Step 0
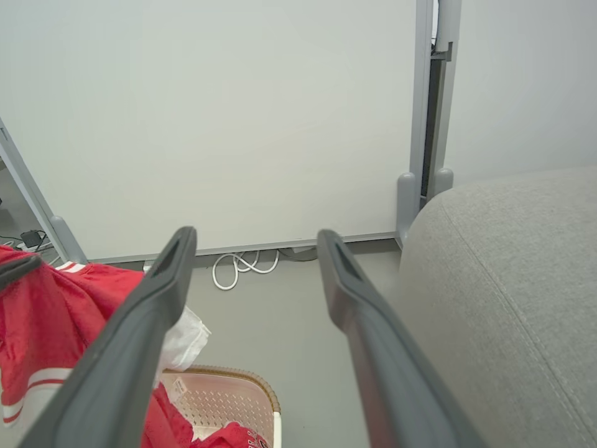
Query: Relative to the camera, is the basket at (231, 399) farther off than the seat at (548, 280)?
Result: Yes.
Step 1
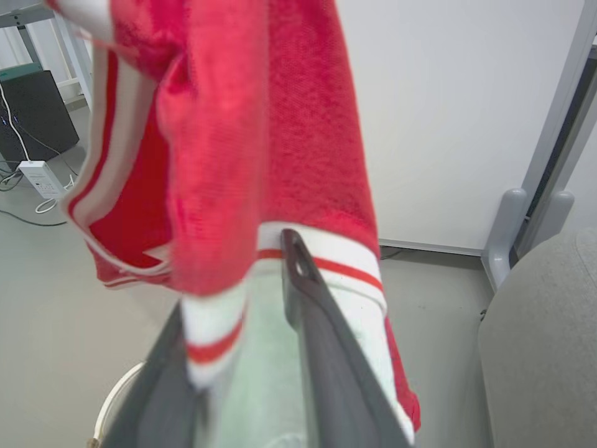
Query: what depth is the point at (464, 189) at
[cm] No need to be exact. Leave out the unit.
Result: 67
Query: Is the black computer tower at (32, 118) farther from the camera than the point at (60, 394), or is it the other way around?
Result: black computer tower at (32, 118)
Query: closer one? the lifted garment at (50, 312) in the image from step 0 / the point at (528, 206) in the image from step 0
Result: lifted garment at (50, 312) in the image from step 0
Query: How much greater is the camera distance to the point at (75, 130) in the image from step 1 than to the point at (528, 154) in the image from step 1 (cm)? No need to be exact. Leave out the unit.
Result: 124
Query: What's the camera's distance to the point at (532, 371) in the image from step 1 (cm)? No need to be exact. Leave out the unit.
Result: 34
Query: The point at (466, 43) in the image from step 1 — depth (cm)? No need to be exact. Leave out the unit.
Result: 52
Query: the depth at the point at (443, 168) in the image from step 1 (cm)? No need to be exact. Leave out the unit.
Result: 65
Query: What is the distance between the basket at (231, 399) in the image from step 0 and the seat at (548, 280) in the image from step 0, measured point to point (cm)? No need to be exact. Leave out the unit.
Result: 43
